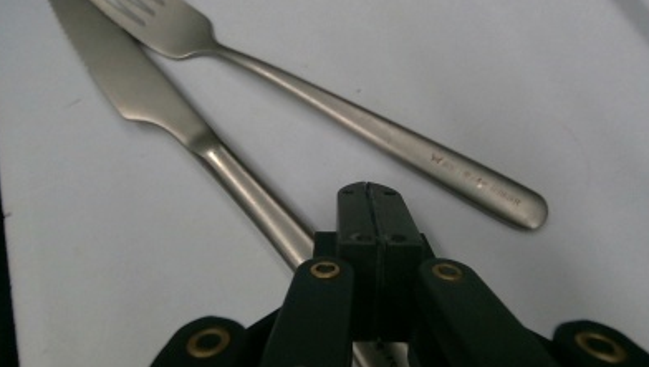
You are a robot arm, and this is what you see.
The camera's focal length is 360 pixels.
**Q: distance between the spot at pixel (128, 245) and the knife located at (184, 126)?**
0.044 metres.

**Which one is closer to the lens, the knife located at (184, 126) or the spot at pixel (557, 280), in this image?**
The spot at pixel (557, 280).

**camera to the fork located at (368, 123) distance pls**
0.120 metres.

**Can you tell if the spot at pixel (454, 61) is more than 0.05 metres away from the camera? Answer yes or no.**
Yes.

**Determine whether the spot at pixel (247, 114) is positioned at a distance of less than 0.06 metres from the camera. Answer yes or no.**
No.

